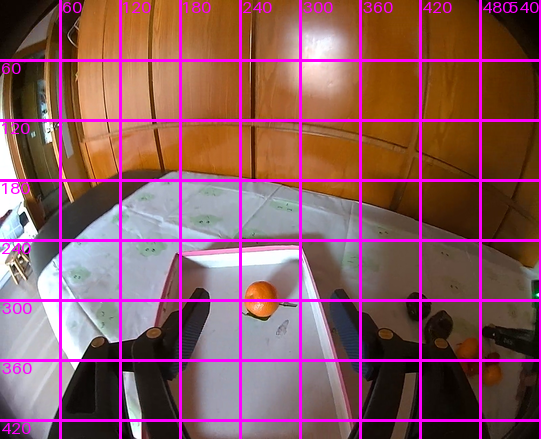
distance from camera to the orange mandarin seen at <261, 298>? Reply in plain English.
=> About 8.7 inches from the camera.
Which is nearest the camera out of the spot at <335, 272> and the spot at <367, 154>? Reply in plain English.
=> Going with the spot at <335, 272>.
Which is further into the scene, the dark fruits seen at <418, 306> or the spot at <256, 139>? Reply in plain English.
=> The spot at <256, 139> is further away.
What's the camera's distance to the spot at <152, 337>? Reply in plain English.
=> 2.4 inches.
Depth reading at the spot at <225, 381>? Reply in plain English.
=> Its depth is about 6.7 inches.
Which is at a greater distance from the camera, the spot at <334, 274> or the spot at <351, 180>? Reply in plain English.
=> It would be the spot at <351, 180>.
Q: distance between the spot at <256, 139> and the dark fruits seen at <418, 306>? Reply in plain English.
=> Close to 19.6 inches.
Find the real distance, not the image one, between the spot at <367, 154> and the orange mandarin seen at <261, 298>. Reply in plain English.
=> About 15.4 inches.
